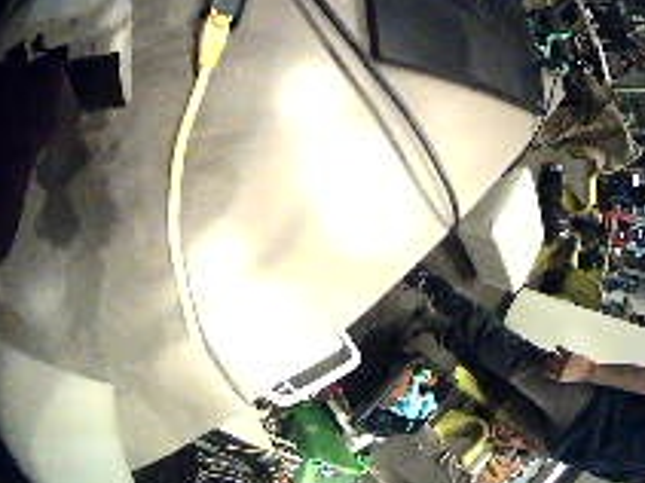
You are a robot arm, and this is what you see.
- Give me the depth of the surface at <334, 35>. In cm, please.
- The surface at <334, 35> sits about 12.4cm away.
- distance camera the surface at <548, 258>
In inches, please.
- Its depth is about 60.8in.
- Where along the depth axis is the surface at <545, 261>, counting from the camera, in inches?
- 61.8in from the camera.
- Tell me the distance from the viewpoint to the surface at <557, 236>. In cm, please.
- Depth: 138.7cm.
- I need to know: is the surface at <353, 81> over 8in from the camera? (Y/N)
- N
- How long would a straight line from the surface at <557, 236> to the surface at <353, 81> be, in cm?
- Roughly 240.1cm.
